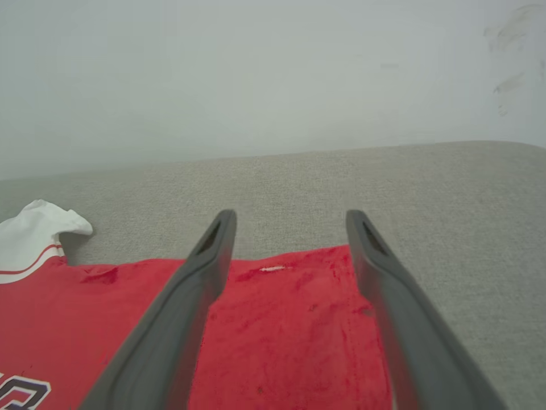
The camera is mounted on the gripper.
I'd like the distance from the camera to the point at (545, 292). Use cm. 18.5 centimetres
What distance is the point at (313, 393) from the camera at, in cm? 16.1 centimetres
What's the camera's distance to the point at (42, 144), in cm? 62.8 centimetres
Less than 20 centimetres between the lens and the point at (534, 189)? (yes/no) no
Looking at this photo, what's the depth of the point at (294, 257), in cm? 23.0 centimetres
The point at (12, 234) — depth, in cm? 33.5 centimetres
how far away is the point at (29, 270) from the camera in this shot
Use cm. 27.6 centimetres
